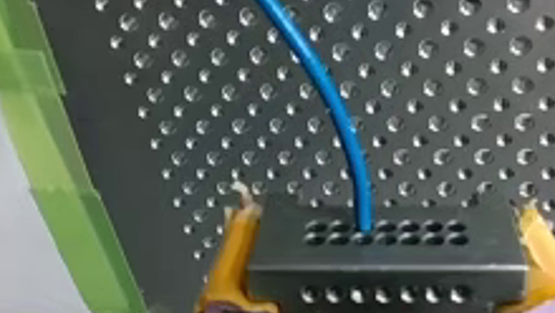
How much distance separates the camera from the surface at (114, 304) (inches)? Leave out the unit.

20.1

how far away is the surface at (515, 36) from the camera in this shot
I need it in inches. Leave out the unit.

12.3

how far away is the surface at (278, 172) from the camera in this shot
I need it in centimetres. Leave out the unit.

39.8

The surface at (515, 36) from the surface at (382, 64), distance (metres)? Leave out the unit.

0.061

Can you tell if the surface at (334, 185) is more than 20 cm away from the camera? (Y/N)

Y

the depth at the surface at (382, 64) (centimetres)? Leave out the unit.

34.0

